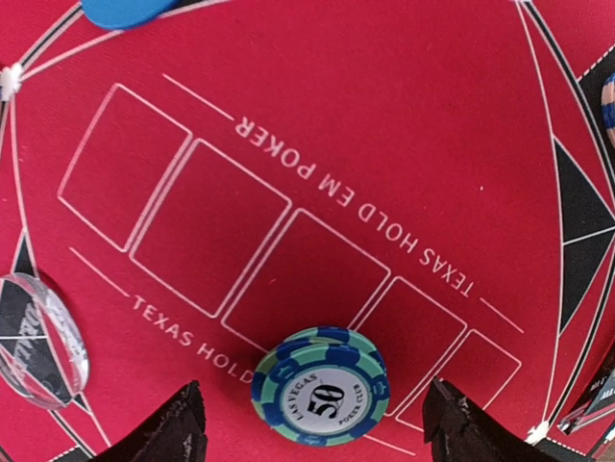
TCP vertical move in camera frame for the triangle near (586, 216) - up
L/R of the triangle near (586, 216) w.r.t. gripper - right
the triangle near (586, 216) z-depth - 4 inches
